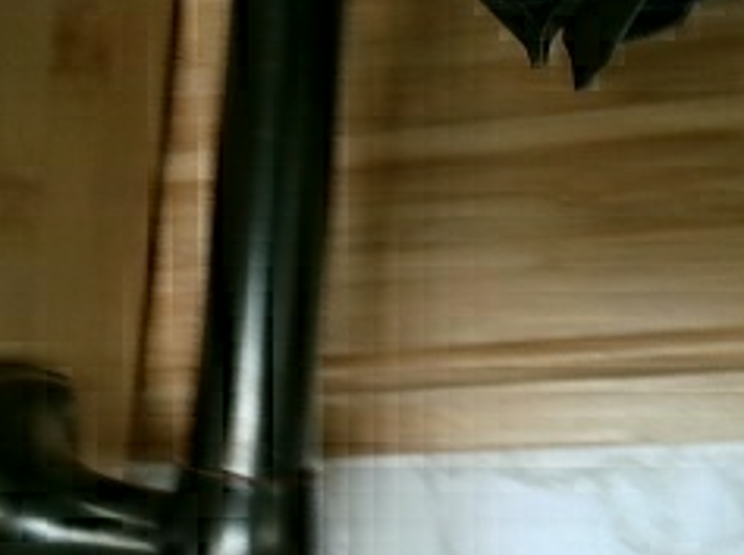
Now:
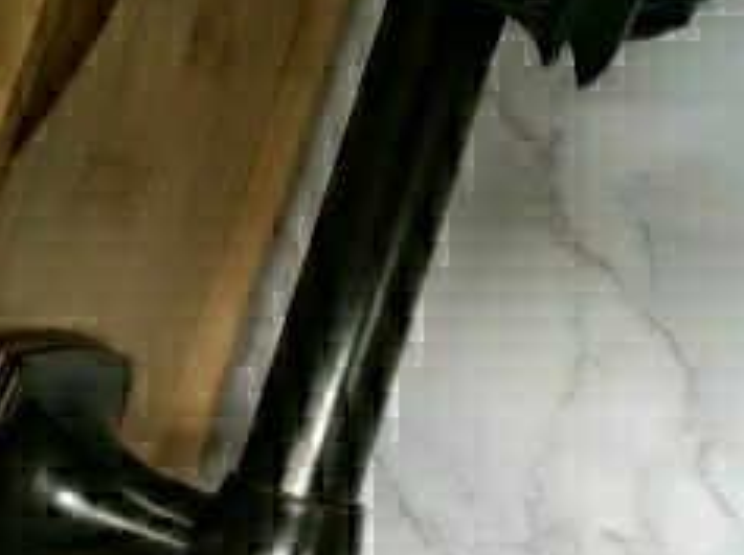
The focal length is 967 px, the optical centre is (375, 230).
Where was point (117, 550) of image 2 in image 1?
moved
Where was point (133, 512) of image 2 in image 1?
moved
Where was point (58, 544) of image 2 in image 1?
moved
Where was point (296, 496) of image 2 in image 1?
moved
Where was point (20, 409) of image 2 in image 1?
moved
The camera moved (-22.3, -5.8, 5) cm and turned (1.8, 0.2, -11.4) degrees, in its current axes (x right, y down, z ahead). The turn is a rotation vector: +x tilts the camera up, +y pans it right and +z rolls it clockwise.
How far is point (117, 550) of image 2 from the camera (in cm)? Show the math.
Same point in image 1: it moved, so can't triangulate
Depth ≈ 14.8 cm
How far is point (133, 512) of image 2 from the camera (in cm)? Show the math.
Same point in image 1: it moved, so can't triangulate
Depth ≈ 14.9 cm
